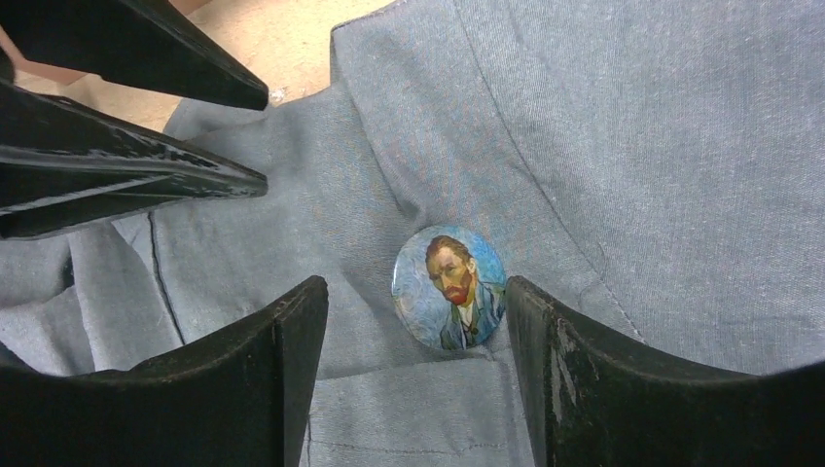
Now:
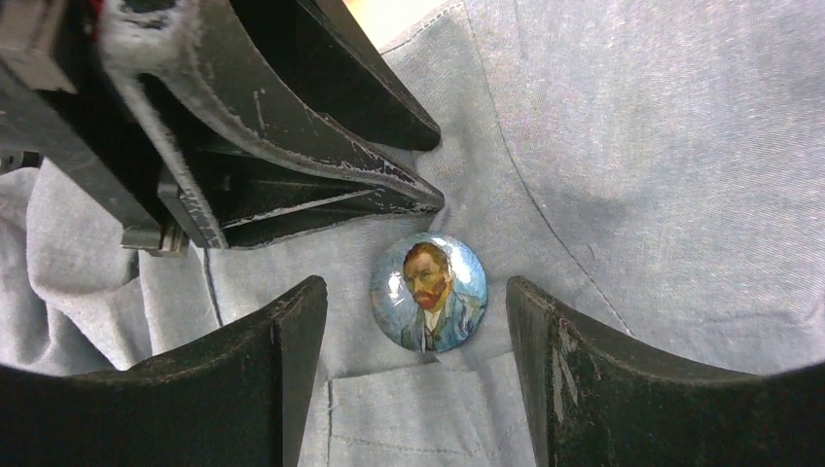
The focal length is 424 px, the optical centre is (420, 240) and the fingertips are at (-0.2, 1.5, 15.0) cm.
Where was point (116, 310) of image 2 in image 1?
[48, 324]
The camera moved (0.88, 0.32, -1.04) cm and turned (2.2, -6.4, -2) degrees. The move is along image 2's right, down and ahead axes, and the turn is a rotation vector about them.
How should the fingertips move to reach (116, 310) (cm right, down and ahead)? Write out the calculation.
In image 1: (48, 324)
Lens distortion: small
With the camera's turn undone = (48, 324) rotated by (-2.2, 6.4, 2) degrees = (120, 322)
Parallax in y = 322 - 310 = 12 px
Pixels from centre = 322 - 240 = 82 px
Depth = (focal length * move down - pixels from centre * move ahead) / parallax = (424 * 0.32 - 82 * (-1.04)) / 12 = (135.68 - (-85.28)) / 12 = 220.96 / 12 = 18.4 cm
Right of the camera ≈ -13.4 cm
Down from the camera ≈ 3.1 cm
Offset = (right, down, depth) - fingertips = (-13.4, 3.1, 18.4) - (-0.2, 1.5, 15.0) = (-13.2, 1.6, 3.4) cm
Would the fingertips close on that exact spot? no
